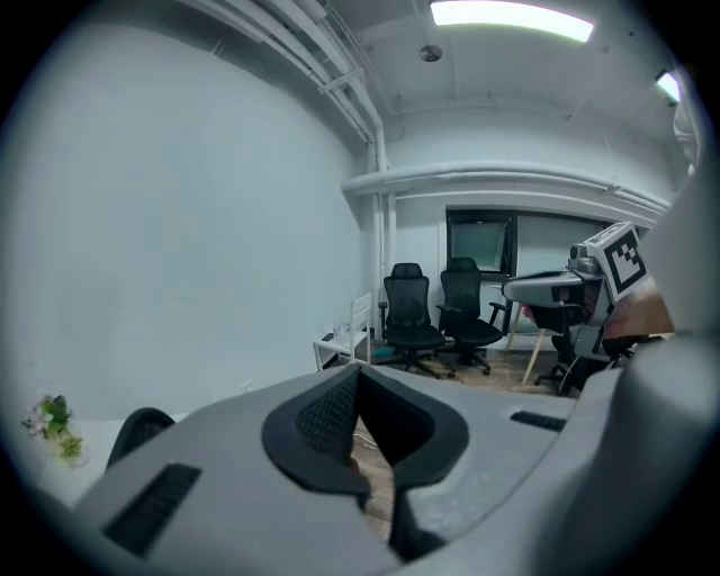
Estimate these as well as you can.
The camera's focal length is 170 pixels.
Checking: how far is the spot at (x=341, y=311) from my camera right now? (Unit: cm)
Somewhere near 199.7 cm.
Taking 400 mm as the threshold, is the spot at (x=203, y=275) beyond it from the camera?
Yes
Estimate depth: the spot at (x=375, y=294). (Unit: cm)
Maybe 230.4 cm.
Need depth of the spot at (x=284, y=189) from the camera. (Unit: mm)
The depth is 1147 mm.
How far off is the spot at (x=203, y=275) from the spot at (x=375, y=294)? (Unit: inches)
75.5 in
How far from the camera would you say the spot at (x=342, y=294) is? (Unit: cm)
Roughly 200.9 cm from the viewpoint.
